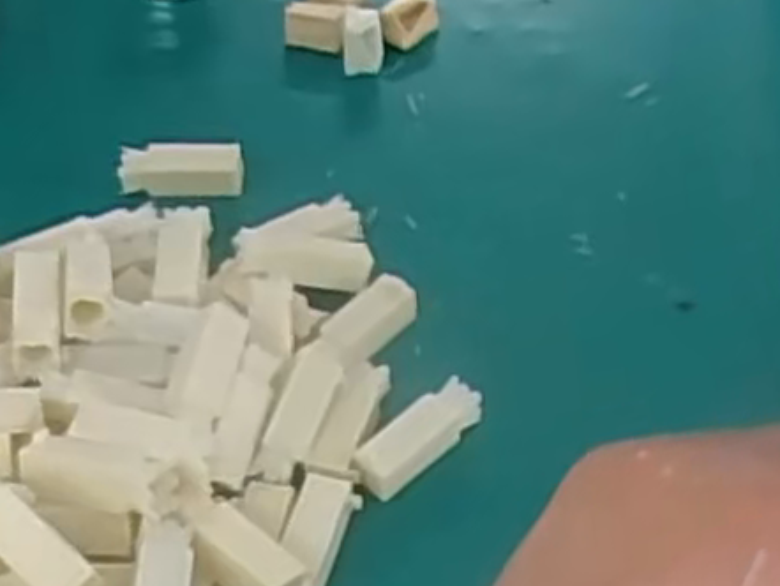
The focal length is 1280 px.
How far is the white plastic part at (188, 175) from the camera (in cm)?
67.2
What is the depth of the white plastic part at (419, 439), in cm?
56.8
